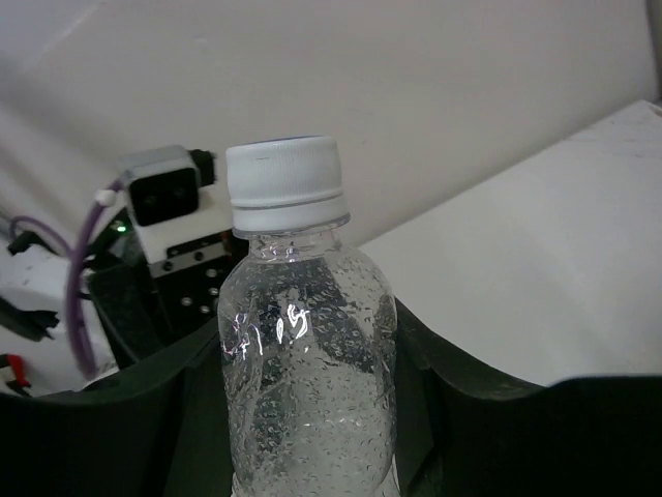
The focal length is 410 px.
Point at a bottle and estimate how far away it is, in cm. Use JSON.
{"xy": [305, 363], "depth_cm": 9.5}
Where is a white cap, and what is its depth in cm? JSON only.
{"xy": [283, 182], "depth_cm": 9.8}
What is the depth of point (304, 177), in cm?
9.9
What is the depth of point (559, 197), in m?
0.610
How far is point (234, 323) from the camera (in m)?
0.104
